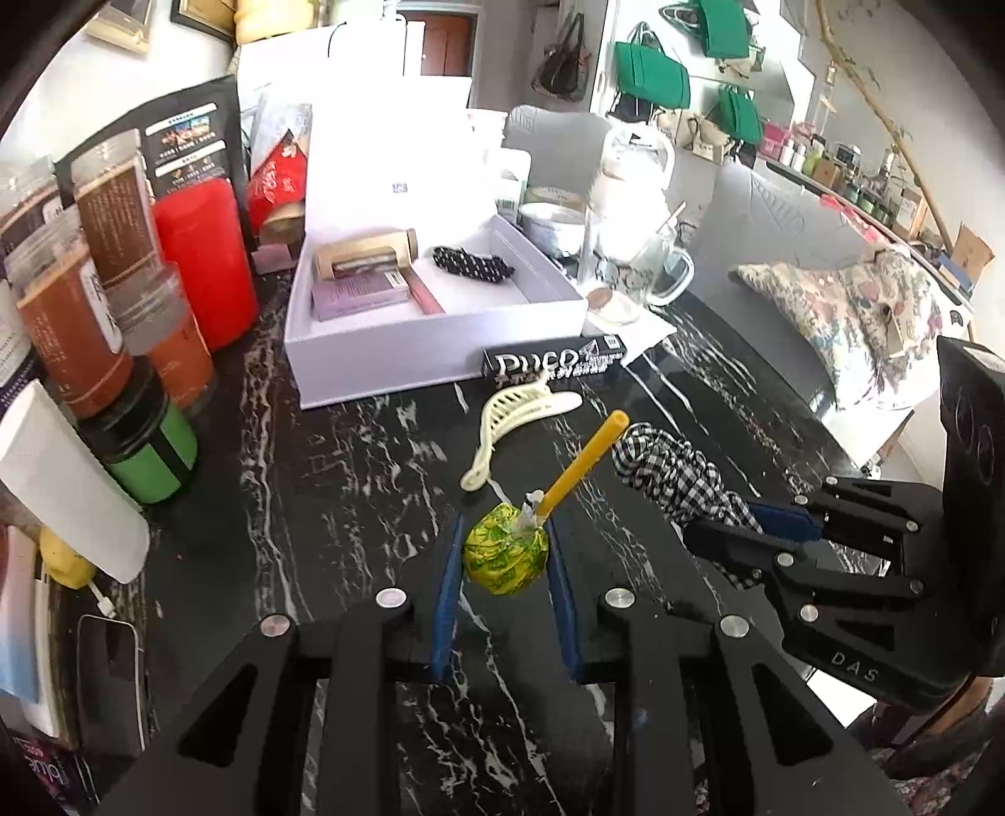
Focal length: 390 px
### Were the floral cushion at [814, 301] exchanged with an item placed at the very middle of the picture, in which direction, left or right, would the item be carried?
right

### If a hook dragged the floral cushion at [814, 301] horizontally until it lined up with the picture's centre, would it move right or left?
left

